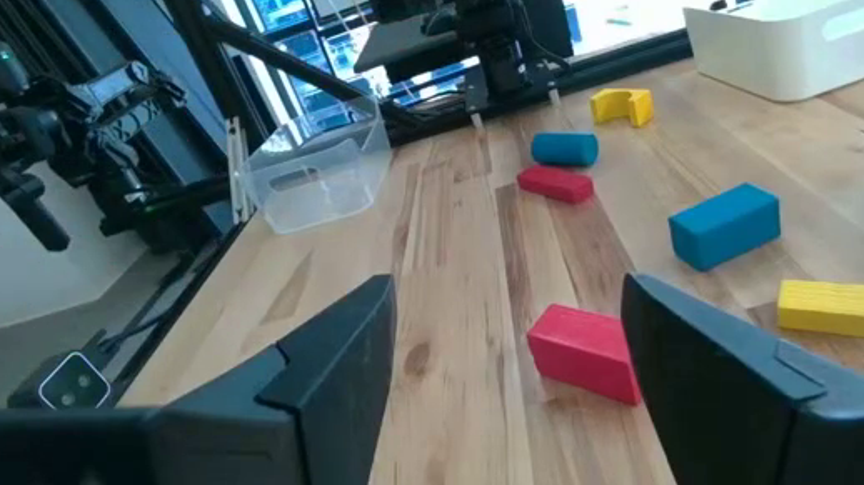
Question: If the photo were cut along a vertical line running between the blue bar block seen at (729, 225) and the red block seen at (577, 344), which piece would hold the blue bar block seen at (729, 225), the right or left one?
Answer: Right

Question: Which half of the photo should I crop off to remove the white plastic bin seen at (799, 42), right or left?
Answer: Right

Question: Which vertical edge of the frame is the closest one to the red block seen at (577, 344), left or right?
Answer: Right

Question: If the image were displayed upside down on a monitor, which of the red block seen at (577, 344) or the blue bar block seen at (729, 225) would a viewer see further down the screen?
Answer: The blue bar block

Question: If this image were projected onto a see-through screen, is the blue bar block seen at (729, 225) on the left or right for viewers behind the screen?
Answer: Left

